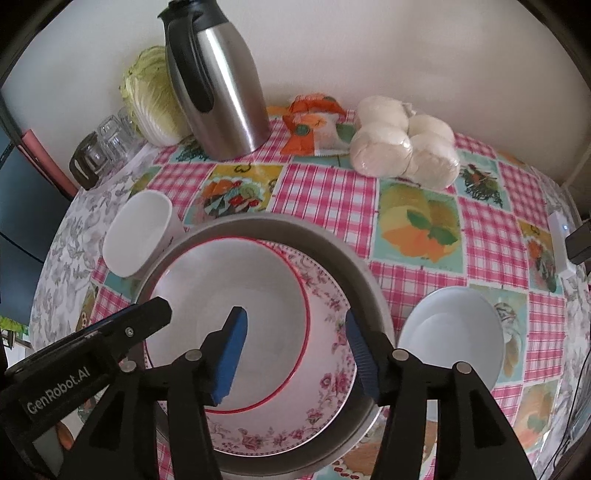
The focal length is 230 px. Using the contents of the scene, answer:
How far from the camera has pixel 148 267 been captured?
0.201 metres

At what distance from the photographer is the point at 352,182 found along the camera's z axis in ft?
0.888

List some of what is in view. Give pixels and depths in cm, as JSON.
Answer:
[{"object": "red-rimmed bowl", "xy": [207, 285], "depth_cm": 17.7}, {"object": "metal tray", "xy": [366, 281], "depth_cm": 16.6}, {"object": "checked tablecloth", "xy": [325, 192], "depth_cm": 27.1}, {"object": "floral plate", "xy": [325, 369], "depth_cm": 15.7}]

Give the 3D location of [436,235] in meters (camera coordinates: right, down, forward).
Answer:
(0.167, -0.022, 0.228)

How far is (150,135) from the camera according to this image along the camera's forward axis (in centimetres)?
31.2

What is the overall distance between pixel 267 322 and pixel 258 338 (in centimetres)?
1.7

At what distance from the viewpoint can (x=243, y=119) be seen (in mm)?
278

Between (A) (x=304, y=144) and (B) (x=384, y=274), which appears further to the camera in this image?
(A) (x=304, y=144)

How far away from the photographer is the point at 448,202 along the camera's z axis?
244 mm

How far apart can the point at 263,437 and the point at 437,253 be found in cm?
24.9

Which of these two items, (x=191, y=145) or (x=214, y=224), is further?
(x=191, y=145)

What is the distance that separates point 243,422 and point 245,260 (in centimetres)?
13.2

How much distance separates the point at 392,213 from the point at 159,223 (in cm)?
31.2

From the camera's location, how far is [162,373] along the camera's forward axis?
0.065 m

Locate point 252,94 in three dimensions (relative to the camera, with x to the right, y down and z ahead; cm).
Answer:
(-6.0, -22.4, 25.9)

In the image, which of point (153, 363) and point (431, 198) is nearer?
point (153, 363)

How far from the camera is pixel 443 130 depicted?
21.4 centimetres

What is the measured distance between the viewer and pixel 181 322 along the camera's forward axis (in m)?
0.174
